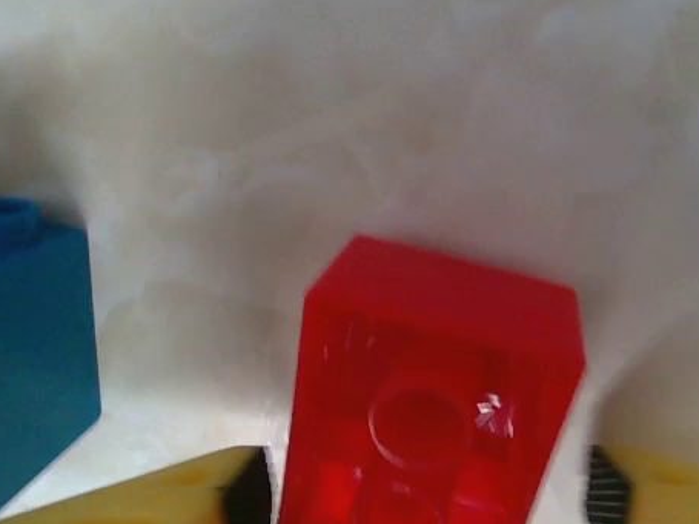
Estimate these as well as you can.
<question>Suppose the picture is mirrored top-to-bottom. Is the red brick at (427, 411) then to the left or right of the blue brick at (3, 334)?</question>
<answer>Right.</answer>
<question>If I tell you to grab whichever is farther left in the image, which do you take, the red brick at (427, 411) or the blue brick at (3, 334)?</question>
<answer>The blue brick.</answer>
